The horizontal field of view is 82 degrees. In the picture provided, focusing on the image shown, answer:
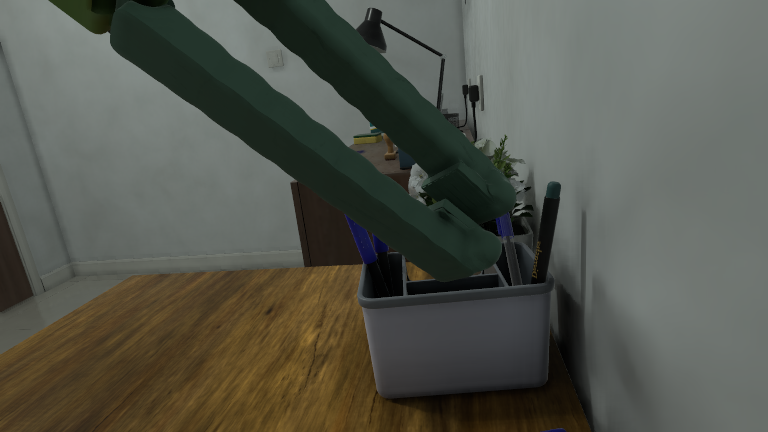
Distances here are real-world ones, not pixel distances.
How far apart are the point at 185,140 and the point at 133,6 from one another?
2.679 metres

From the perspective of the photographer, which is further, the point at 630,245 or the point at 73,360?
the point at 73,360

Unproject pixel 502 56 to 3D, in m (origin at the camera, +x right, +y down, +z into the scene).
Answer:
(0.168, -0.226, 0.629)

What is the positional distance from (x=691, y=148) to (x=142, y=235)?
10.308ft

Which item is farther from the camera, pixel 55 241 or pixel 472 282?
pixel 55 241

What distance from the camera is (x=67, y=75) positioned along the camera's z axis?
258.5 cm

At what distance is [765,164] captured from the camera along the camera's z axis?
0.350 ft

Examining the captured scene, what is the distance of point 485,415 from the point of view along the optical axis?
0.947 feet

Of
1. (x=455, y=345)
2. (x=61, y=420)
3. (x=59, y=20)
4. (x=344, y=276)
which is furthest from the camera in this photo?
(x=59, y=20)

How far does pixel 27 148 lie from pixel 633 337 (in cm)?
343.0

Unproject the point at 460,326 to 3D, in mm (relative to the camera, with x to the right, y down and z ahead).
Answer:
(51, 73, 294)

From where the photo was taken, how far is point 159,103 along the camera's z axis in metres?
2.552

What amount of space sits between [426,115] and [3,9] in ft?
11.046

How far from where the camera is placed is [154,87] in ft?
8.296

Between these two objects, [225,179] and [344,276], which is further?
[225,179]

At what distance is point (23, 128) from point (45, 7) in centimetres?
73.0

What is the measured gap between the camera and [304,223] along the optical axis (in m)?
1.078

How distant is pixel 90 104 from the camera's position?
261.6 centimetres

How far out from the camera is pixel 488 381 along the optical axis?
1.005 ft

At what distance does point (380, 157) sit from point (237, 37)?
1.573 meters

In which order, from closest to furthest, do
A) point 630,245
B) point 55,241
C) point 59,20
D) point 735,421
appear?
point 735,421 < point 630,245 < point 59,20 < point 55,241

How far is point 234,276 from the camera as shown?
22.74 inches

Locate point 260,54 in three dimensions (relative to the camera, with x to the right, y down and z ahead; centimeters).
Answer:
(-66.6, -87.1, 238.9)
